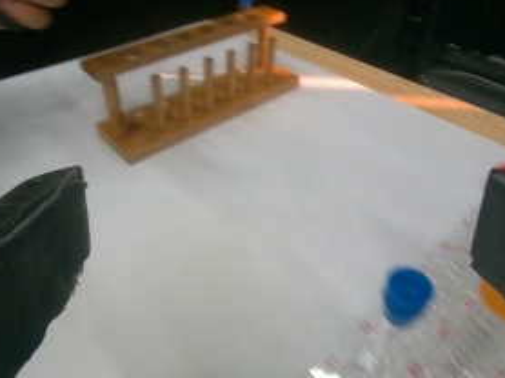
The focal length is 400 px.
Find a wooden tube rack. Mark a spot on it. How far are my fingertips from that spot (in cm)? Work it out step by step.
Where the fingertips would meet: pixel (270, 182), depth ~ 11.2 cm
Wooden tube rack: pixel (142, 129), depth ~ 39.7 cm
Forward = object depth - fingertip depth = 39.7 - 11.2 = 28.5 cm
Right of the fingertips ~ -10.5 cm
Down from the fingertips ~ -3.6 cm
Straight-line distance = sqrt(forward**2 + right**2 + down**2) = sqrt(28.5**2 + (-10.5)**2 + (-3.6)**2) = 30.6 cm
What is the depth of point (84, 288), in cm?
27.1
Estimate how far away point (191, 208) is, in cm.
33.1
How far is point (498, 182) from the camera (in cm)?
8.1
